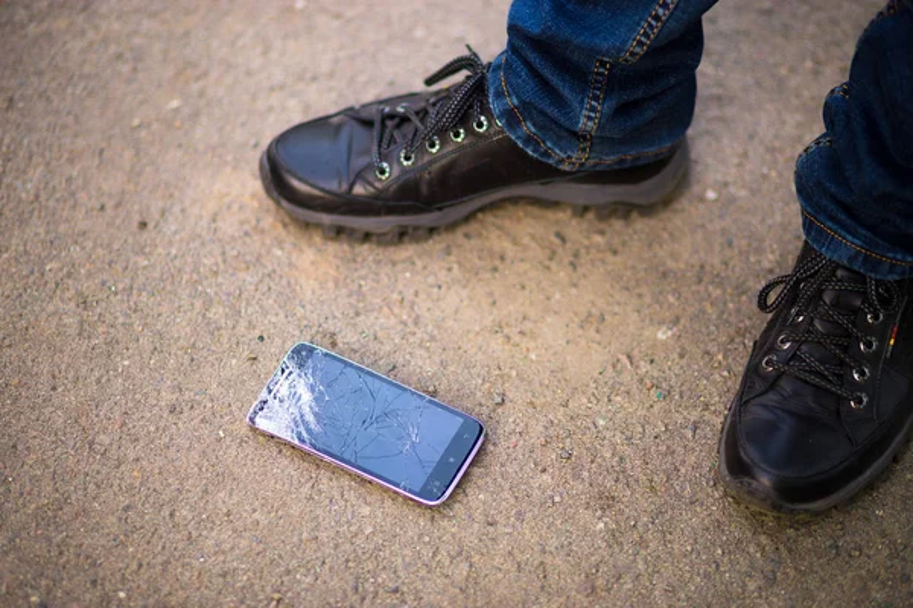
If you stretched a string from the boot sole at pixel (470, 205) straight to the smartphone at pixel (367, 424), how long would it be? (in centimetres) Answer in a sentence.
A string stretched from the boot sole at pixel (470, 205) to the smartphone at pixel (367, 424) would measure 18.5 centimetres.
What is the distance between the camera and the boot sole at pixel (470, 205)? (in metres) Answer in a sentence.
The distance from the camera to the boot sole at pixel (470, 205) is 0.823 metres.
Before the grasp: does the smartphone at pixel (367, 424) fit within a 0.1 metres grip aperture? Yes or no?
Yes.
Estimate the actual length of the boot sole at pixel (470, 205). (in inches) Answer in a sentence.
Taking its longest dimension, the boot sole at pixel (470, 205) measures about 10.7 inches.
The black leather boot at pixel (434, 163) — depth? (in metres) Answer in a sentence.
Measured from the camera, the black leather boot at pixel (434, 163) is 0.793 metres away.
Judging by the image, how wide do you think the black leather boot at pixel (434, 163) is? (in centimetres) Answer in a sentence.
The width across the black leather boot at pixel (434, 163) works out to 10.7 centimetres.
